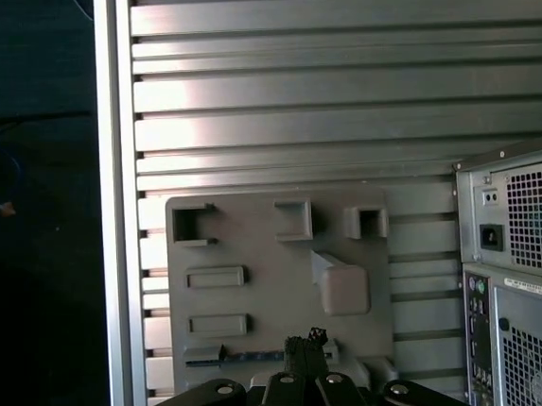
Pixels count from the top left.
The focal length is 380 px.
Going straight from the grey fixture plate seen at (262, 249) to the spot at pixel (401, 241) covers 0.14 metres.
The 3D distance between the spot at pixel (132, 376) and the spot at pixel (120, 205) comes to 0.17 metres.
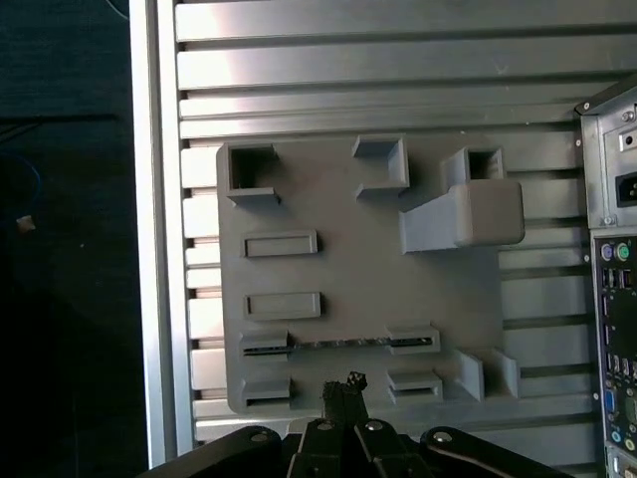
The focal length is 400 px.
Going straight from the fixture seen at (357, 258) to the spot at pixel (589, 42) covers 0.26 metres.
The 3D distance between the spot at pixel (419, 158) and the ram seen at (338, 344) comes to 0.16 metres.
